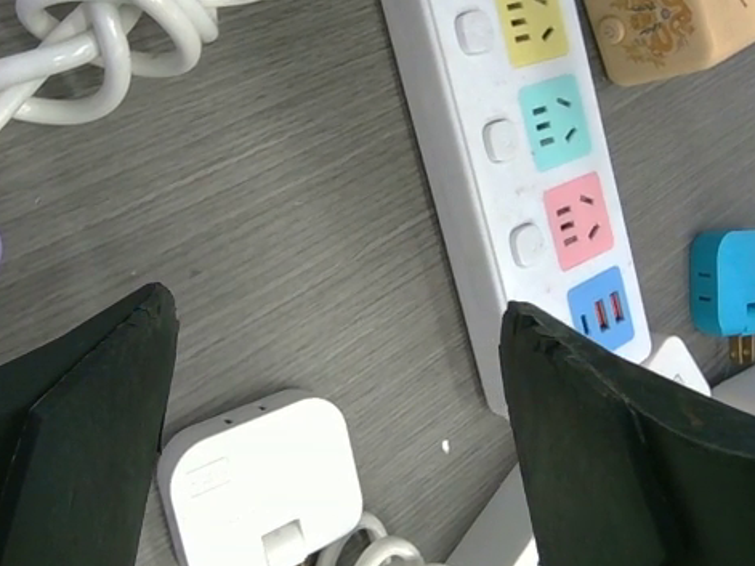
If a robot used the tan cube adapter at (678,0)'s position as its estimate of where the white square adapter at (258,481) is, which way would that estimate be off in the image, left or right?
right
Once the picture is given a quarter turn to the left, is the tan cube adapter at (678,0) positioned lower or higher than the white square adapter at (258,481)?
higher
Which side of the teal adapter at (739,297) is its near side to the gripper, right or left, as the camera sees it?
left
